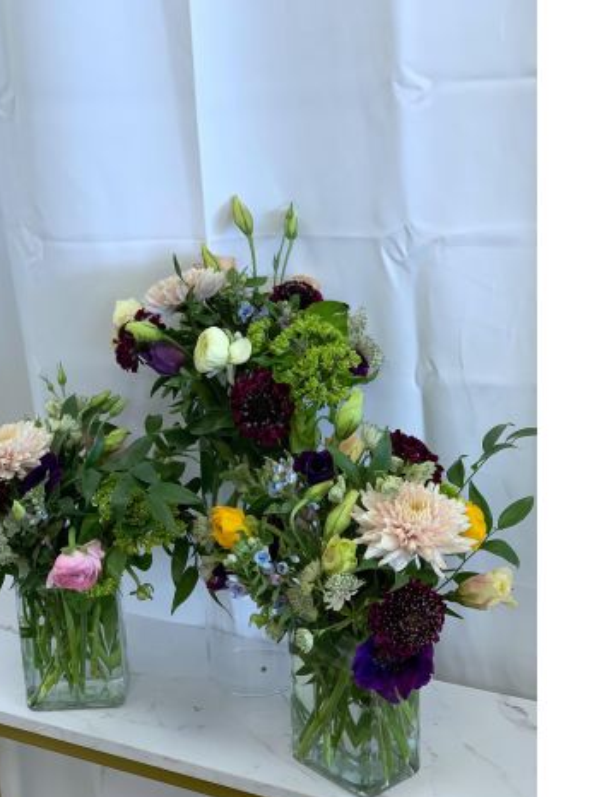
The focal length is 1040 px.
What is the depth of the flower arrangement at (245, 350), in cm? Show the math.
Edges: (176, 259), (295, 454)
Physical size ≈ 23.2 cm
Apparent size = √((295 − 176)² + (454 − 259)²) = 228 px
Depth = focal length × physical size / apparent size = 1040 × 23.2 / 228 = 105.8 cm
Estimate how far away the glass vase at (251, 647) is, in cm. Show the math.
Edges: (245, 596), (245, 696)
Physical size ≈ 11.4 cm
Apparent size = 696 − 596 = 100 px
Depth = focal length × physical size / apparent size = 1040 × 11.4 / 100 = 118.6 cm
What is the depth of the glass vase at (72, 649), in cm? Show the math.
Edges: (72, 592), (72, 709)
Physical size ≈ 12.8 cm
Apparent size = 709 − 592 = 117 px
Depth = focal length × physical size / apparent size = 1040 × 12.8 / 117 = 113.8 cm
